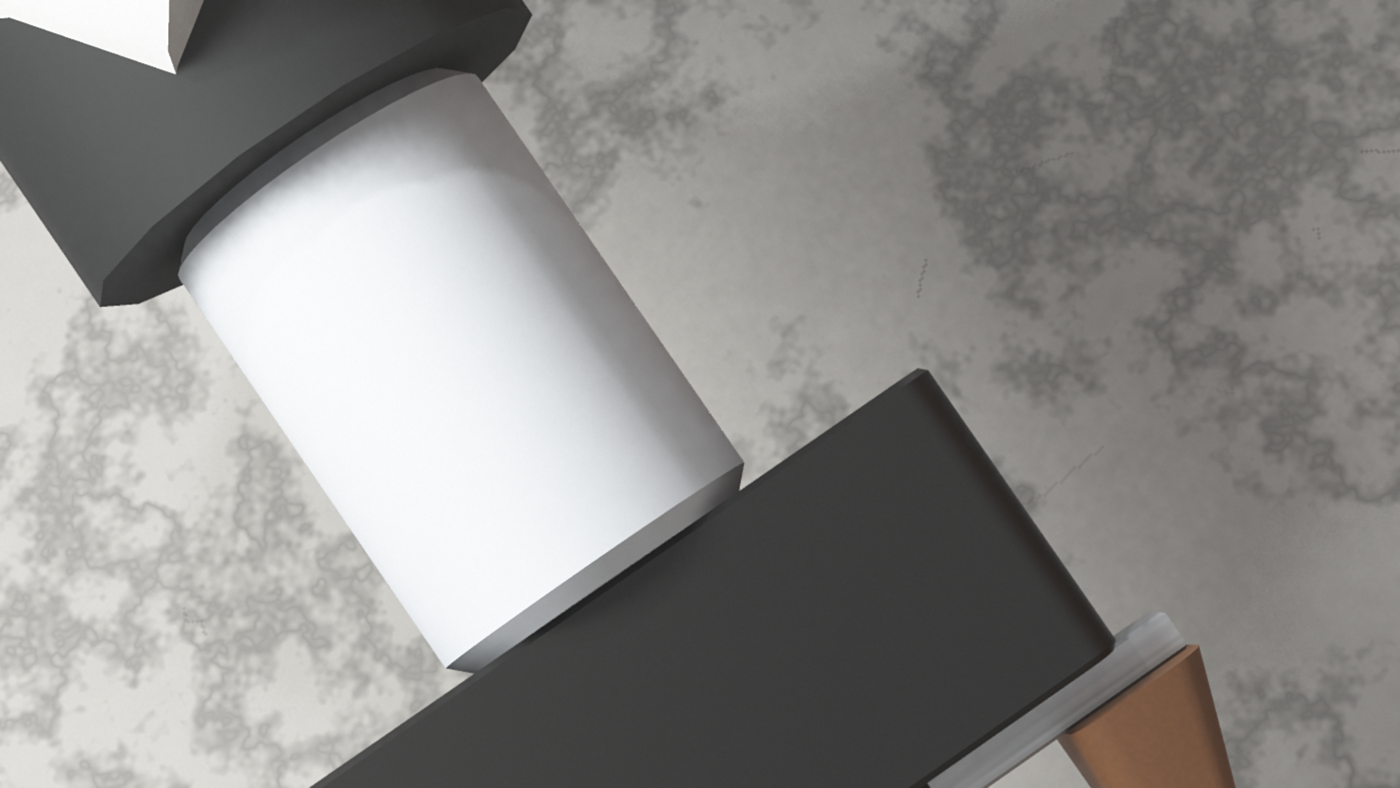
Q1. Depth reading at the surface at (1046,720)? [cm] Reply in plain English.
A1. Somewhere near 43.3 centimetres.

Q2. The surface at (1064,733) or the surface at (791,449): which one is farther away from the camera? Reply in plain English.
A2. The surface at (791,449) is further.

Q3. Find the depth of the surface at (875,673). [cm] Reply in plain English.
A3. Its depth is about 42.2 centimetres.

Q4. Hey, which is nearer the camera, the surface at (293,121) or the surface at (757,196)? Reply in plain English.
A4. The surface at (293,121).

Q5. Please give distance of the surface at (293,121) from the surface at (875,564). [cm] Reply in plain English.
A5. Just about 9.4 centimetres.

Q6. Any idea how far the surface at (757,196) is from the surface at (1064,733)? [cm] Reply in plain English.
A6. Around 19.4 centimetres, point to point.

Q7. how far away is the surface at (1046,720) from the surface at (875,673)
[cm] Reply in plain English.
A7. Roughly 2.7 centimetres in a straight line.

